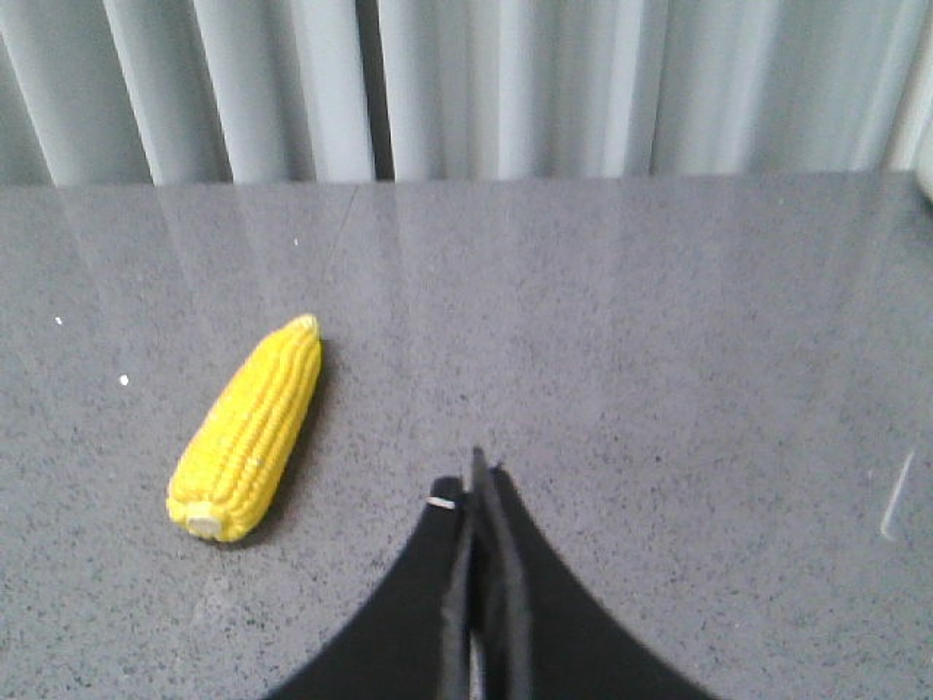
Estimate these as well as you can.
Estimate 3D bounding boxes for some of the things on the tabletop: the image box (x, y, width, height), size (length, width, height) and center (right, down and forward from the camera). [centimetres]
- yellow corn cob: [166, 315, 156, 226], [17.1, 4.5, 4.6], [-11.1, 3.8, 42.0] cm

